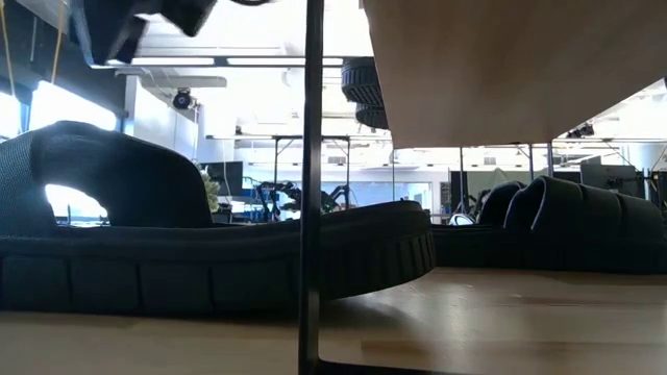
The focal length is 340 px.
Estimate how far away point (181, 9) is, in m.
0.341
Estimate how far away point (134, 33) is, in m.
0.328
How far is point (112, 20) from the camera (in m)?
0.278
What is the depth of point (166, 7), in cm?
34.4
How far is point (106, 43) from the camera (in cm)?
27.6
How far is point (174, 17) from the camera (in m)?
0.351
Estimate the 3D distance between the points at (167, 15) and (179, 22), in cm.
1.3
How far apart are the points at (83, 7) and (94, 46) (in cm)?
2.9
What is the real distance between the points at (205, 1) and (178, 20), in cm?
4.2
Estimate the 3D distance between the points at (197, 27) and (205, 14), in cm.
2.4
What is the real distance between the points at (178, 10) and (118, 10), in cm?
7.1
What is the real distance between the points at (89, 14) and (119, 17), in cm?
2.1
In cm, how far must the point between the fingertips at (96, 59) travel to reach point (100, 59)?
0.5
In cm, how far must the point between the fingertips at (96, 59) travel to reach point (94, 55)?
0.5
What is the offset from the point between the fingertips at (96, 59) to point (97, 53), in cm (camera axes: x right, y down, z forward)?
0.3, -0.4, -0.4
